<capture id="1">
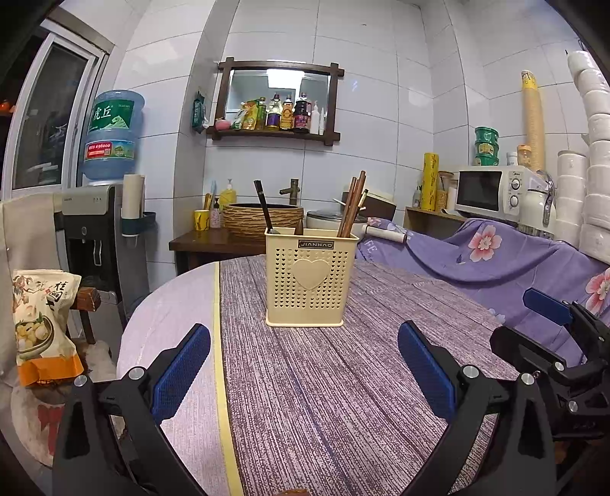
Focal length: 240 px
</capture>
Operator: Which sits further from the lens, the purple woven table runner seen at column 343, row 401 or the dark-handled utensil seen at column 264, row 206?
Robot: the dark-handled utensil
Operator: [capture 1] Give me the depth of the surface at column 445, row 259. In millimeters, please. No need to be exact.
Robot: ~848 mm
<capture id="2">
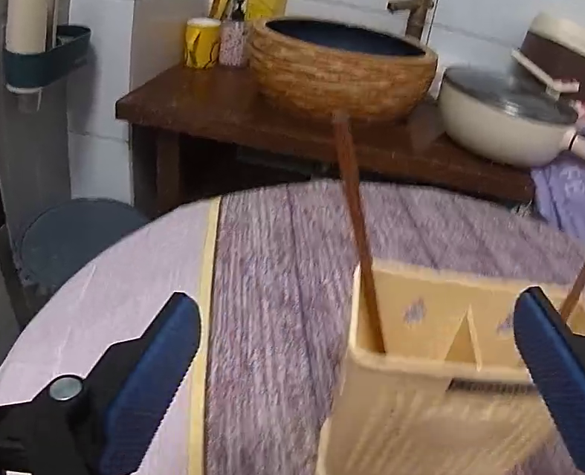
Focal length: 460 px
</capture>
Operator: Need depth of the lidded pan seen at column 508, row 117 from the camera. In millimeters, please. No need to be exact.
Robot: ~691 mm
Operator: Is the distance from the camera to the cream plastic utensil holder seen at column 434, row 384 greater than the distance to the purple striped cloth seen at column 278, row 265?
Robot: no
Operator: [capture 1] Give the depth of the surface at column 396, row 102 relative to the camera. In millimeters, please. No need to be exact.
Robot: ~1232 mm
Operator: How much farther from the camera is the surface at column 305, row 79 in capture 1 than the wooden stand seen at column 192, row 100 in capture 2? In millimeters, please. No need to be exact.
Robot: 322 mm
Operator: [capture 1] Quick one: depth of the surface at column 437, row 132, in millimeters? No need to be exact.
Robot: ~1264 mm
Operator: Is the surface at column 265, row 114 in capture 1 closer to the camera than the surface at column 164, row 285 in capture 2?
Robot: no
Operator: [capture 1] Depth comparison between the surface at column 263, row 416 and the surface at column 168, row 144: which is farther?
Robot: the surface at column 168, row 144
